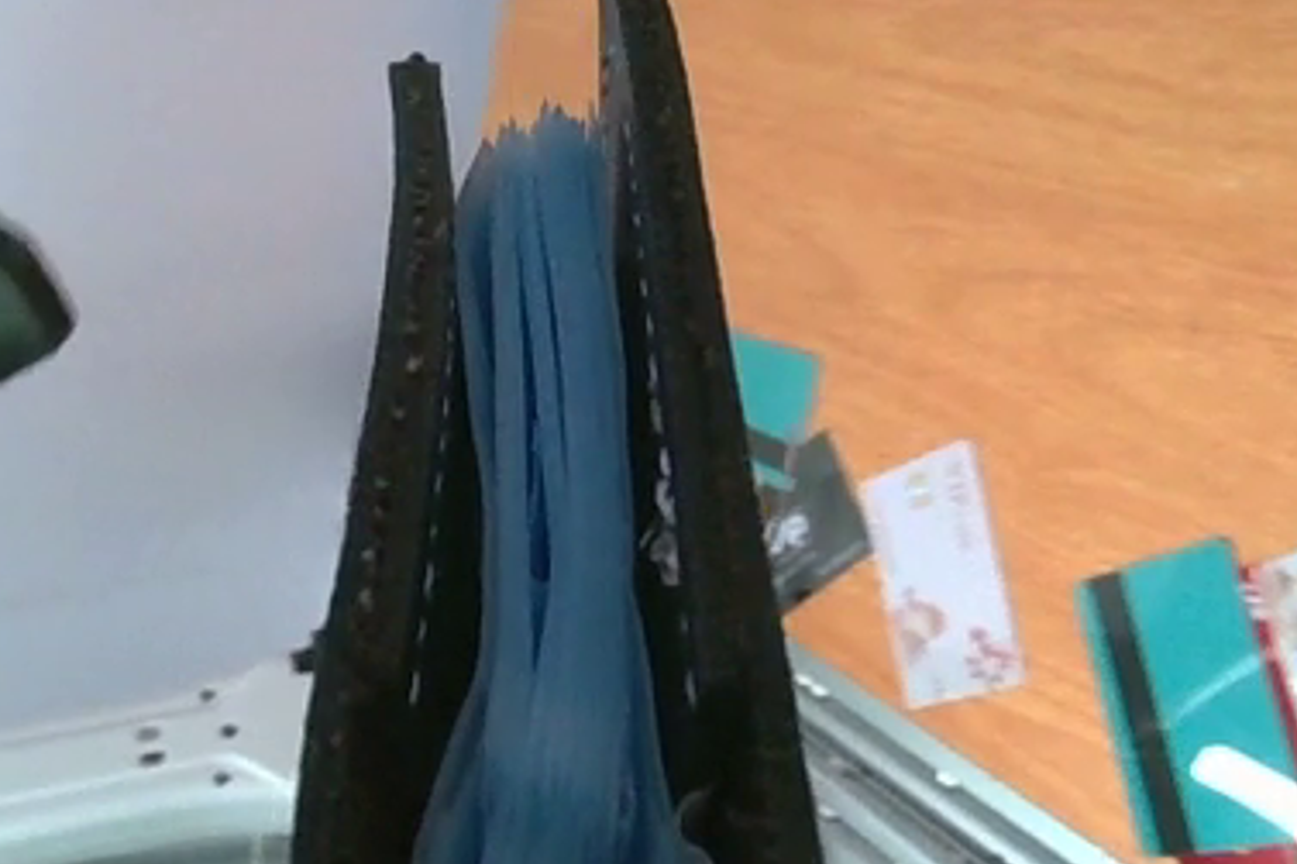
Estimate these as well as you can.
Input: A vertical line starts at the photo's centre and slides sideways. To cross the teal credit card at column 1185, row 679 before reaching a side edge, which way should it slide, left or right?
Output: right
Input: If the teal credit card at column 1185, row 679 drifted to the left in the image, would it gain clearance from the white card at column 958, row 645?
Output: no
